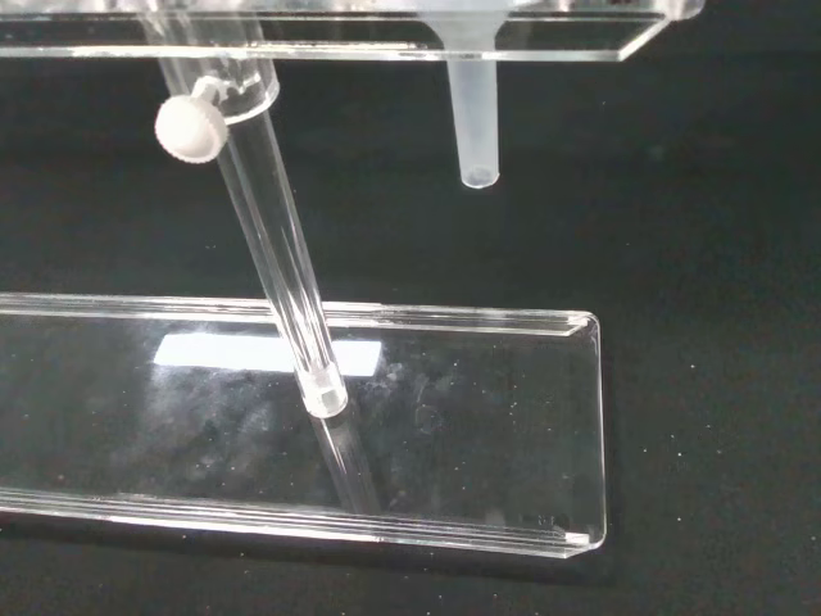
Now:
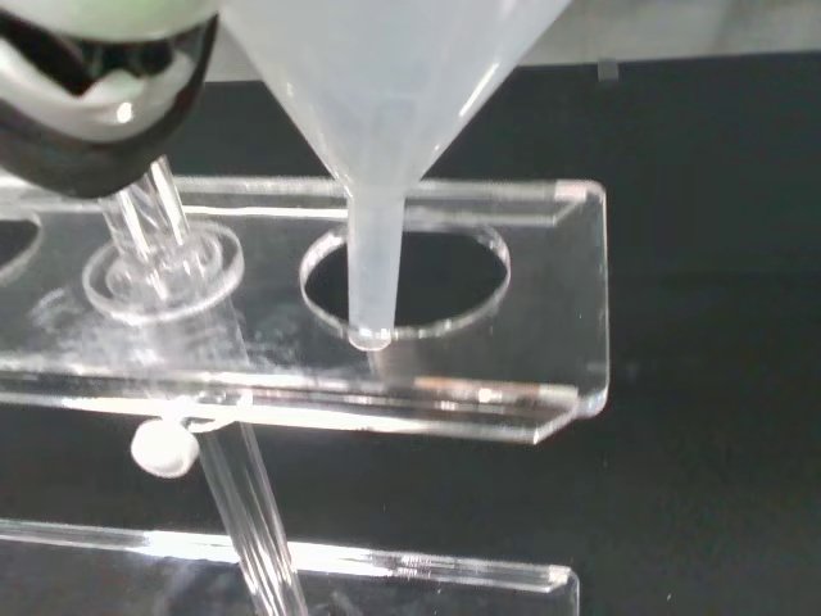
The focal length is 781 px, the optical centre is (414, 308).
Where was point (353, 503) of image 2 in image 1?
[366, 266]
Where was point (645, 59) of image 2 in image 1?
out of view
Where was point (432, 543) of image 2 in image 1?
[450, 298]
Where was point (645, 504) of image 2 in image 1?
[664, 254]
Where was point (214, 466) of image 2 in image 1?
[239, 175]
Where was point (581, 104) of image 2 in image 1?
out of view
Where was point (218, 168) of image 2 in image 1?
out of view
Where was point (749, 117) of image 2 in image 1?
out of view
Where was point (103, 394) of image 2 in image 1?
[122, 39]
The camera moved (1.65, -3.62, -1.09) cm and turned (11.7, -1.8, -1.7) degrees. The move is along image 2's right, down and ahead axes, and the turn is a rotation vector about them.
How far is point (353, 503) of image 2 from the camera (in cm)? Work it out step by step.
Match in image 1: (366, 266)
Lens distortion: small
With the camera's turn undone = (366, 266) rotated by (-11.7, 1.8, 1.7) degrees = (389, 425)
Parallax in y = 425 - 503 = -78 px
Pixels from centre = 425 - 308 = 117 px
Depth = (focal length × move down - pixels from centre × move ahead) / parallax = (781 × (-3.62) - 117 × (-1.09)) / (-78) = (-2827.22 - (-127.53)) / (-78) = -2699.69 / (-78) = 34.6 cm
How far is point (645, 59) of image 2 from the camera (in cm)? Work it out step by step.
Match in image 1: out of view, so can't triangulate
Depth ≈ 74.8 cm
